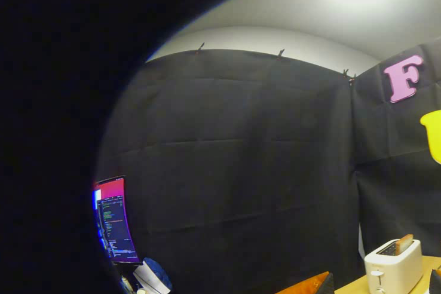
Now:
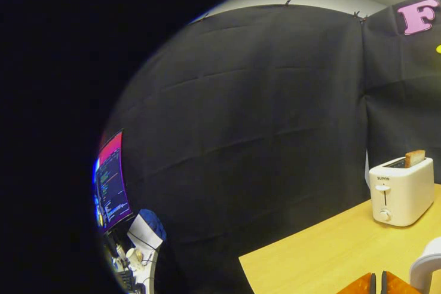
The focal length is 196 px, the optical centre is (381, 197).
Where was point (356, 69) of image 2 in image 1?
[347, 144]
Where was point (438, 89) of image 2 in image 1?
[423, 165]
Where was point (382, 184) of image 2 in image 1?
[376, 270]
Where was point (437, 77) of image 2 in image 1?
[421, 153]
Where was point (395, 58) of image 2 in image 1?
[382, 133]
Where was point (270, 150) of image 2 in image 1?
[270, 226]
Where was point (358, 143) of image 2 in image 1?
[351, 218]
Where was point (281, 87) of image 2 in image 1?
[278, 163]
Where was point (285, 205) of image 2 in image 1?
[285, 276]
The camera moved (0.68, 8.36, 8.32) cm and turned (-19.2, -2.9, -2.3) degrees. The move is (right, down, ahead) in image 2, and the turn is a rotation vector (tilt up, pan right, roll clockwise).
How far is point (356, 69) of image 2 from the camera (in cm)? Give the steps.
Match in image 1: (347, 144)
Lens distortion: too large to triangulate
Depth by eye: about 80.5 cm
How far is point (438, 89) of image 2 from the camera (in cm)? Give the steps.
Match in image 1: (423, 165)
Lens distortion: too large to triangulate
Depth by eye: about 67.7 cm
